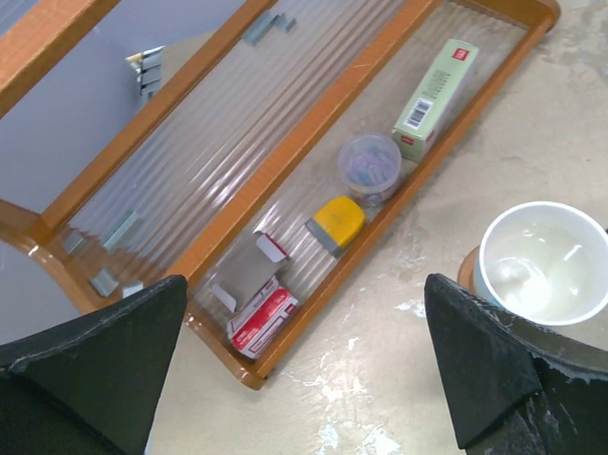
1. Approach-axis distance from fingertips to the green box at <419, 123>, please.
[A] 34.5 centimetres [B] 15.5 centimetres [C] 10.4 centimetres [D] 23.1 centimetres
D
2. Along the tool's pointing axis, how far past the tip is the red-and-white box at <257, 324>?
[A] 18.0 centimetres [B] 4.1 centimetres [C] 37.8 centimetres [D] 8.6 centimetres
D
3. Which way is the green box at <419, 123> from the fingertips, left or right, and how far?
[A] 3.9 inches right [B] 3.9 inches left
A
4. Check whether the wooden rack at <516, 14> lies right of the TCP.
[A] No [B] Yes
B
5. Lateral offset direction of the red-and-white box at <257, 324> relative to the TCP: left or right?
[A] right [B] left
B
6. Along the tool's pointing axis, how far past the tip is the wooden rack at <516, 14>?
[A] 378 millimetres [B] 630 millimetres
A
